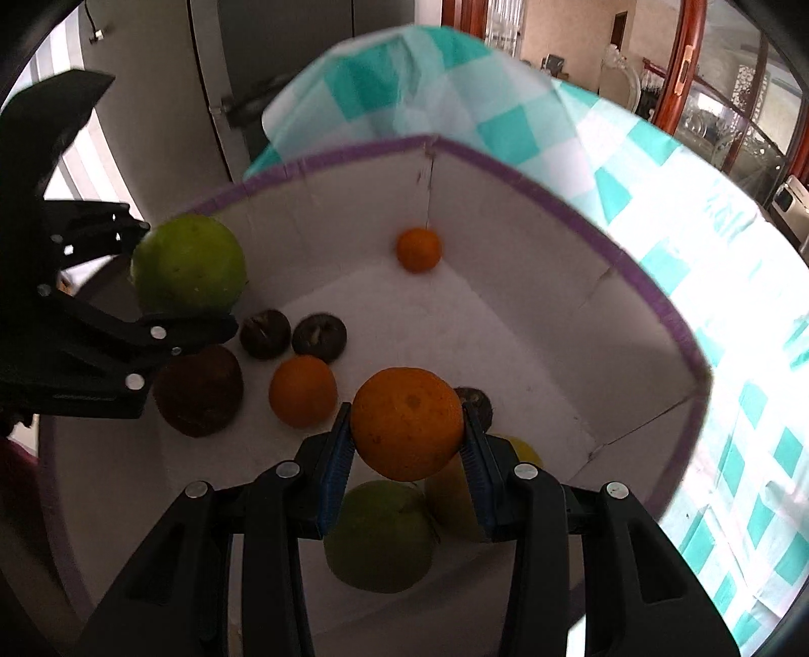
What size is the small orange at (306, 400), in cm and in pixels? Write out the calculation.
Actual span ≈ 4.2 cm
Opposite edges: (287, 361), (318, 423)
Span in the image = √((318 - 287)² + (423 - 361)²) = 69 px
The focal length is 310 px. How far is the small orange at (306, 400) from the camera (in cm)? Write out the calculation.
Distance from the camera = focal length · actual span / span in the image = 310 · 4.2 / 69 = 18.9 cm
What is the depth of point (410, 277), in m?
0.268
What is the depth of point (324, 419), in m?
0.191
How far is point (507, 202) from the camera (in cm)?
18.7
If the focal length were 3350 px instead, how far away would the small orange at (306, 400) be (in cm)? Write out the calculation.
Distance from the camera = focal length · actual span / span in the image = 3350 · 4.2 / 69 = 203.9 cm
